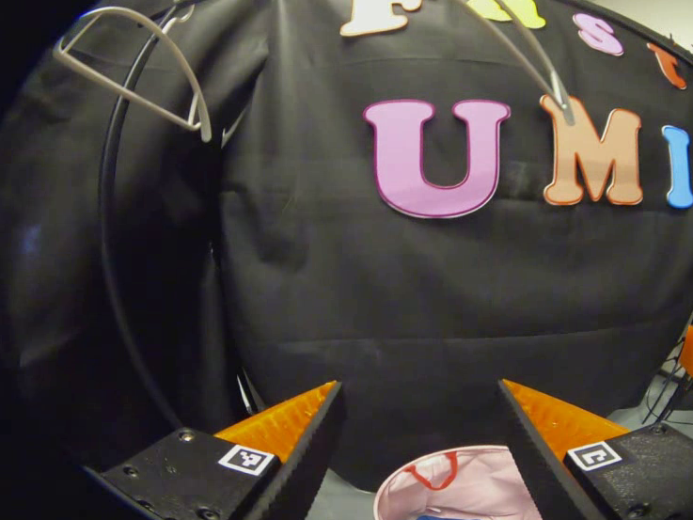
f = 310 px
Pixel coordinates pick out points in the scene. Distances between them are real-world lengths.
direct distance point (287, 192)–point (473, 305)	18.7 inches
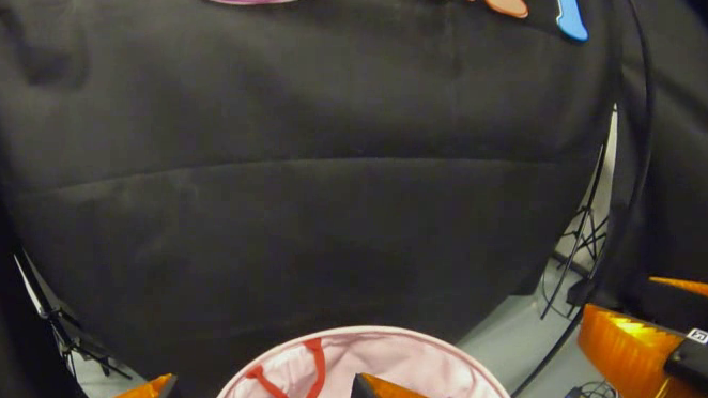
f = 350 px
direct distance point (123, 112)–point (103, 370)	35.7 inches
